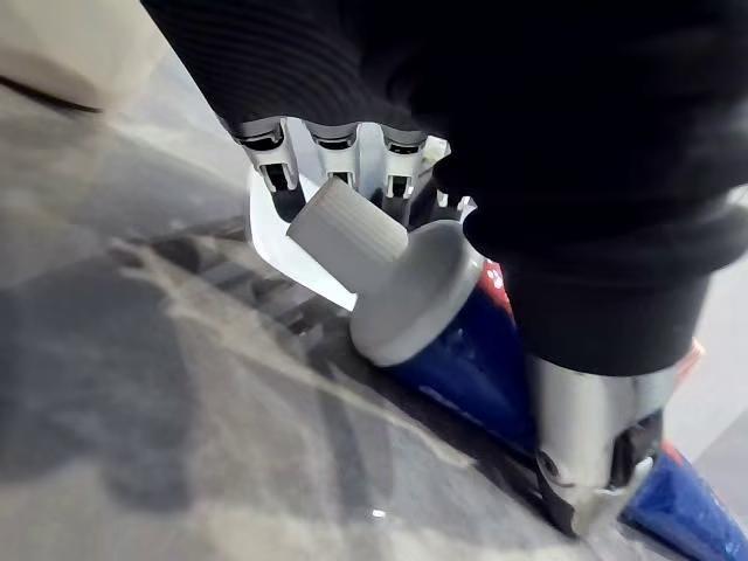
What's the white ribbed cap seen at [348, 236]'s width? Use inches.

Just about 1.1 inches.

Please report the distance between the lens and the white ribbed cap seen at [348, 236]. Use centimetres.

Maybe 11.8 centimetres.

